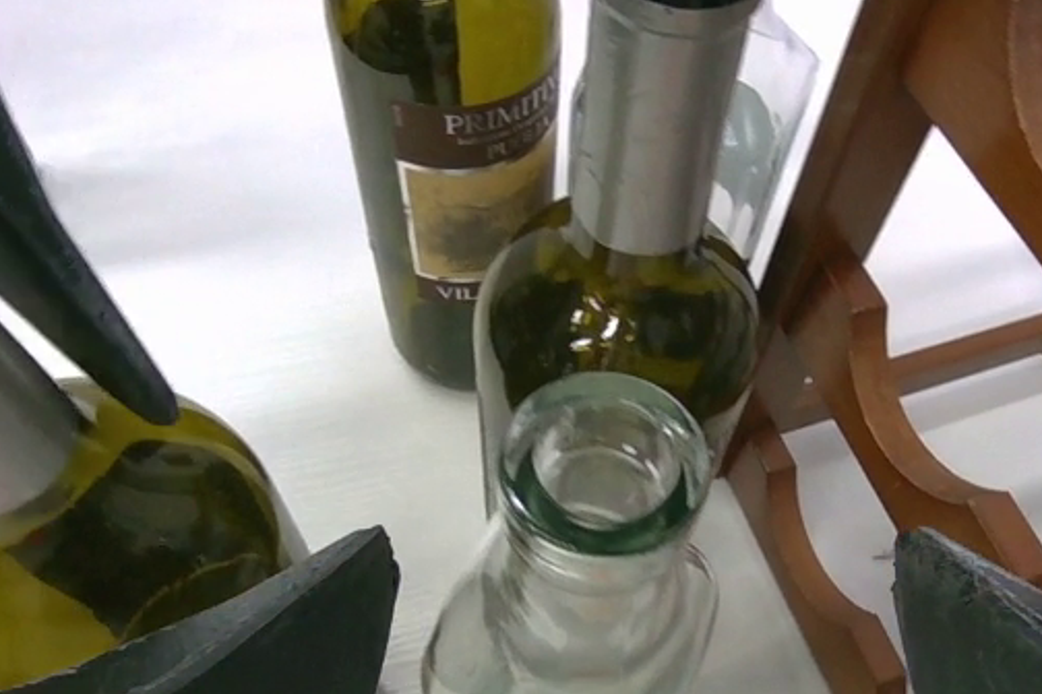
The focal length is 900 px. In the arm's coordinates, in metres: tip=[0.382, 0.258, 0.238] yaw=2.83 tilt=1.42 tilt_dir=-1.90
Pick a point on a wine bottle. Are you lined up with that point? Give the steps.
Wine bottle: pixel (615, 292)
Where the gripper would land if lowered vertically: (641, 545)
Gap right in the image ≈ -0.003 m
Gap up in the image ≈ 0.066 m
Image right, in the arm's axes = (cos(yaw), sin(yaw)) = (cos(2.83), sin(2.83)) = (-0.952, 0.307)
Image up, in the arm's axes = (-sin(yaw), cos(yaw)) = (-0.307, -0.952)
Move = gap right × image right + gap up × image up = -0.003 × (-0.952, 0.307) + 0.066 × (-0.307, -0.952) = (-0.017, -0.064) m
New position = tip + move = (0.382, 0.258) + (-0.017, -0.064) = (0.365, 0.194) m
Distance to move = √((-0.017)² + (-0.064)²) = 0.066 m
Lined up (within 0.02 m)? 0.066 ≥ 0.02, so no
